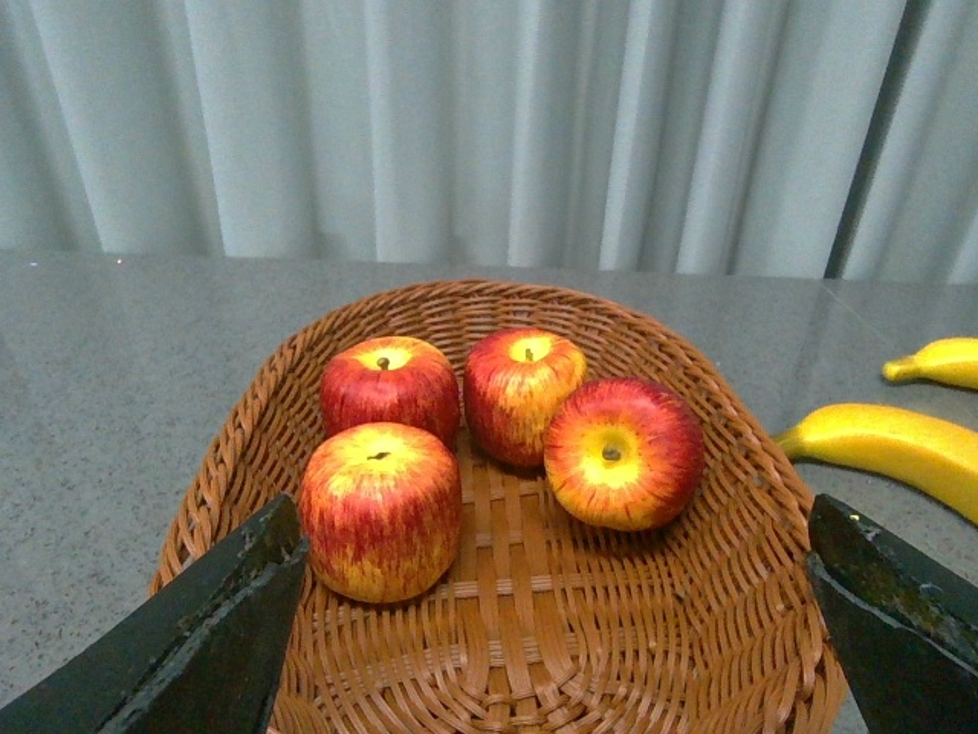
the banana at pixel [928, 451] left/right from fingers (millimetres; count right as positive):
+238
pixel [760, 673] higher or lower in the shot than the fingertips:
lower
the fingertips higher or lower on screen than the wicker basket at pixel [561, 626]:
higher
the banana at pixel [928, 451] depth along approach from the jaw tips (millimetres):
194
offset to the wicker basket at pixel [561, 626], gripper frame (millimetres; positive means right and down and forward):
(+21, +146, +89)
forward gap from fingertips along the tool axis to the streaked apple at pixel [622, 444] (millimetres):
134
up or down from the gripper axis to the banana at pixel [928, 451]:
down
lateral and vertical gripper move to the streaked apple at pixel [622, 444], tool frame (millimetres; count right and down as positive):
(+49, +86)
